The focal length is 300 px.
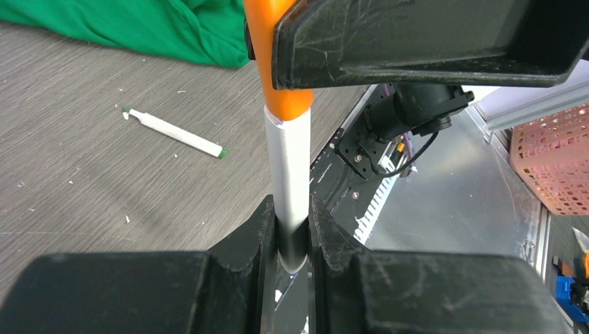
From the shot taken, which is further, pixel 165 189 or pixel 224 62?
pixel 224 62

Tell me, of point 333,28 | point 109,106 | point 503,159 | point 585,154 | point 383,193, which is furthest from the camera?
point 503,159

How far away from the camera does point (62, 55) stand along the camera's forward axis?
0.942ft

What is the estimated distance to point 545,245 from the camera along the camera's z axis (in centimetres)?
69.4

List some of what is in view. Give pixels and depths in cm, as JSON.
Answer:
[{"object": "pink basket", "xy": [553, 159], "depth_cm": 62.6}]

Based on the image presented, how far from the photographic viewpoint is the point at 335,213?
0.41m

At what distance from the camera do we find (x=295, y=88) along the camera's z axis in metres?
0.06

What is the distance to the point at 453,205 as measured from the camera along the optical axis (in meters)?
0.55

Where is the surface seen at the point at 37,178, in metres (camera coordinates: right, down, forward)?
(-0.220, 0.008, 0.255)

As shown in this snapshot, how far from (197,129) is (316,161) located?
162mm

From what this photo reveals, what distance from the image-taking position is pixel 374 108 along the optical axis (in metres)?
0.46

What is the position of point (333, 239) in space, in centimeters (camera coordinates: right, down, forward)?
(1.2, 2.1, 9.1)

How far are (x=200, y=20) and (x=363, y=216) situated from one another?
0.33 metres

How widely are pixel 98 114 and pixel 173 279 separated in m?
0.32

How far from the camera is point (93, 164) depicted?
0.915ft

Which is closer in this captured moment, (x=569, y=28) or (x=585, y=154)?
(x=569, y=28)

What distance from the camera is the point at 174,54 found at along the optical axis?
33.5 centimetres

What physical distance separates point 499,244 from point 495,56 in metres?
0.65
